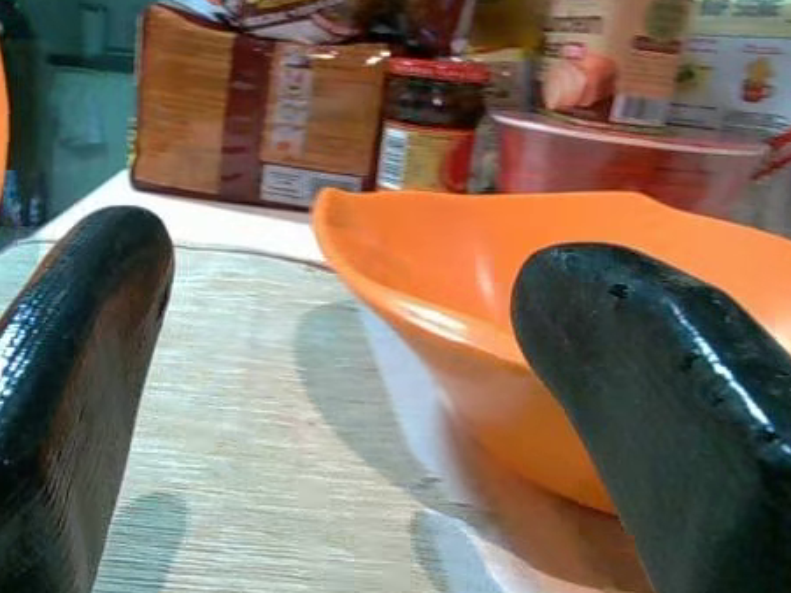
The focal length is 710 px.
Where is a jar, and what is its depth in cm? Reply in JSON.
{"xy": [435, 95], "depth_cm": 41.0}
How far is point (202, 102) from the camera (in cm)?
46.9
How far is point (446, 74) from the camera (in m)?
0.405
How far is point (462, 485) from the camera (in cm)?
18.5
